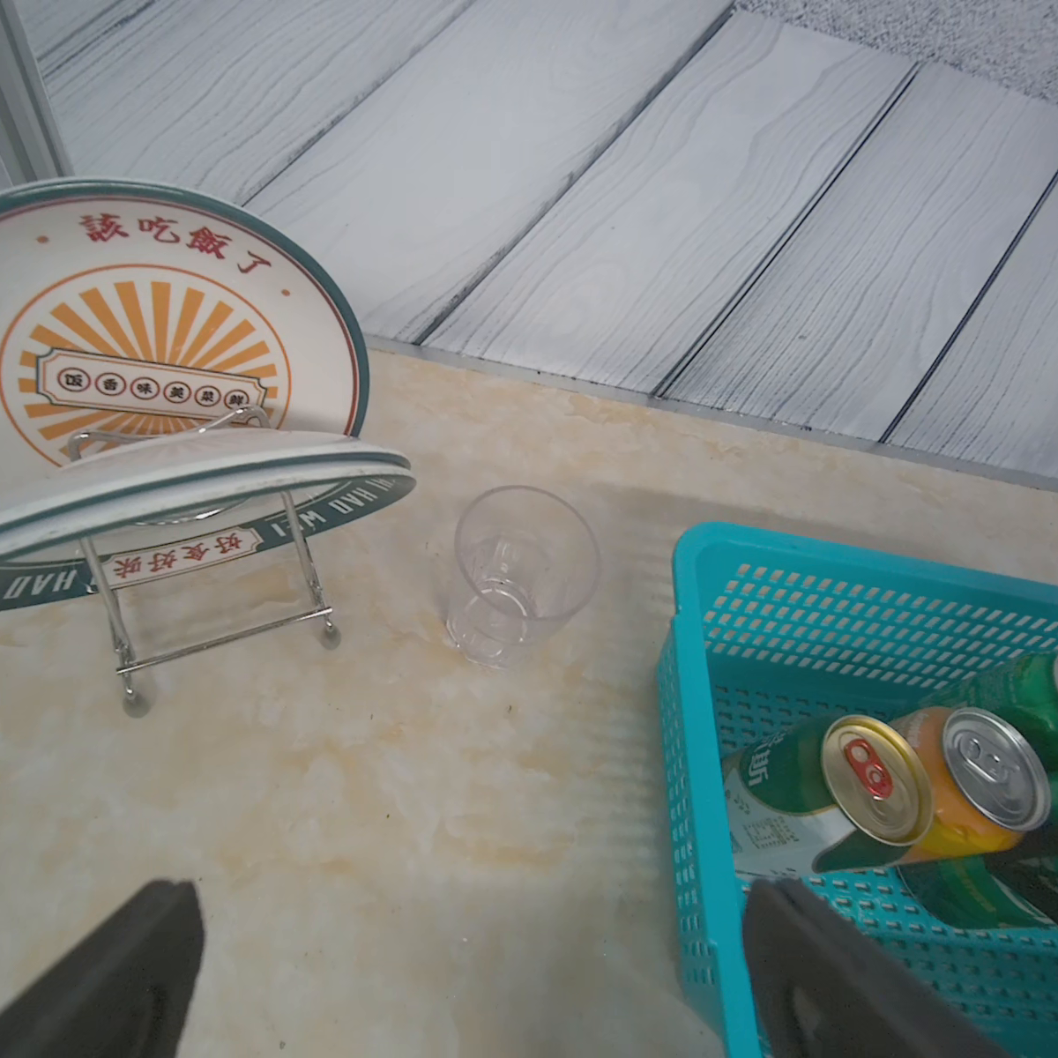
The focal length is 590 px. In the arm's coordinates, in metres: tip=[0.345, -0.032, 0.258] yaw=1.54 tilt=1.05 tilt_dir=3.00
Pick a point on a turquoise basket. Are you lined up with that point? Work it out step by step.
Turquoise basket: at (814, 626)
Going straight down, the gripper lands at: (360, 937)
Offset right in the picture: about 0.267 m
Offset up in the picture: about 0.157 m
Picture right, in the arm's axes = (cos(yaw), sin(yaw)) = (cos(1.54), sin(1.54)) = (0.031, 1.000)
Picture up, in the arm's axes = (-sin(yaw), cos(yaw)) = (-1.000, 0.031)
Move = offset right * picture right + offset up * picture up = 0.267 * (0.031, 1.000) + 0.157 * (-1.000, 0.031) = (-0.149, 0.272) m
Target = tip + move = (0.345, -0.032) + (-0.149, 0.272) = (0.196, 0.240) m
Distance to move = sqrt((-0.149)^2 + 0.272^2) = 0.310 m
Lined up (within 0.02 m)? 0.310 >= 0.02, so no
